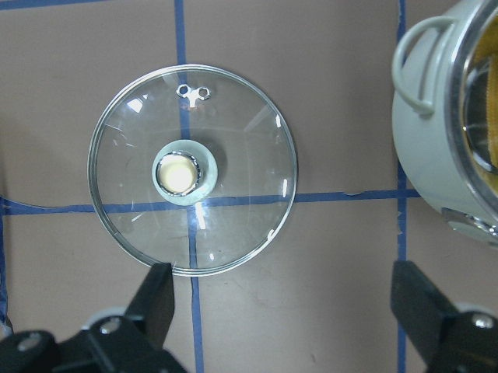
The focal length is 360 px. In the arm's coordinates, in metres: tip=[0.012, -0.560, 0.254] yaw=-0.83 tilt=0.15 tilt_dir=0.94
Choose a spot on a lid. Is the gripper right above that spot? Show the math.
Lid: at (233, 193)
Going straight down, the gripper lands at: (278, 205)
Error right in the picture ~ -0.049 m
Error up in the picture ~ 0.014 m
Picture right, in the arm's axes = (cos(yaw), sin(yaw)) = (cos(-0.83), sin(-0.83)) = (0.675, -0.738)
Picture up, in the arm's axes = (-sin(yaw), cos(yaw)) = (0.738, 0.675)
Move = error right * picture right + error up * picture up = -0.049 * (0.675, -0.738) + 0.014 * (0.738, 0.675) = (-0.023, 0.046) m
New position = tip + move = (0.012, -0.560) + (-0.023, 0.046) = (-0.011, -0.514) m
Length of the move = sqrt((-0.023)**2 + 0.046**2) = 0.051 m
Lined up (within 0.02 m)? 0.051 >= 0.02, so no
